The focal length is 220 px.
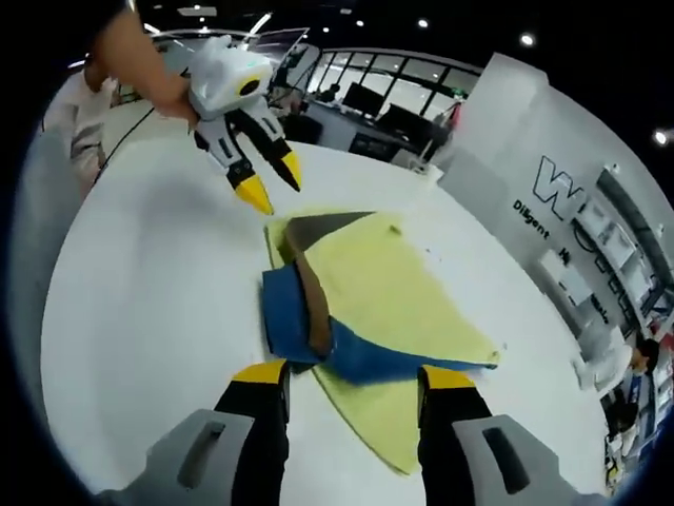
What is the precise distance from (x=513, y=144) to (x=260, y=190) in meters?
2.62

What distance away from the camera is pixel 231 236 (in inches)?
8.99

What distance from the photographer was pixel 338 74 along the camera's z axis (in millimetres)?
4145

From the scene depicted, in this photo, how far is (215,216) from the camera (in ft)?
0.78

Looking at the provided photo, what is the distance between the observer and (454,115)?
6.144 feet

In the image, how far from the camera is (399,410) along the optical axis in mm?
159

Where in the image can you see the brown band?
(314, 300)

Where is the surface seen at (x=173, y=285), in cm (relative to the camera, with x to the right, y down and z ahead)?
(-16.1, 2.0, 15.6)

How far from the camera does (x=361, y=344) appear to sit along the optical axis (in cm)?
18.7

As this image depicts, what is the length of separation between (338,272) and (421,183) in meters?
0.69

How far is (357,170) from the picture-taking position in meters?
0.58

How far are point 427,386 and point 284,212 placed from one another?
11.12 inches

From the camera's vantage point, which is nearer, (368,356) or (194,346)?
(194,346)

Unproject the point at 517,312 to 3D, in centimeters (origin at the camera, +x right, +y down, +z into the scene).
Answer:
(38.7, 11.3, 39.9)

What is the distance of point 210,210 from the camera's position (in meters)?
0.24

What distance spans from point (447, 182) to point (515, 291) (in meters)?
0.69

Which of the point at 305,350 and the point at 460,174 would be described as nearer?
the point at 305,350

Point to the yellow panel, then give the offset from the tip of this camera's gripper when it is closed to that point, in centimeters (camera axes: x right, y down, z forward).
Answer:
(395, 285), offset (4.7, -2.8, 15.0)

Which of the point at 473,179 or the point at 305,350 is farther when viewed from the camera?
the point at 473,179
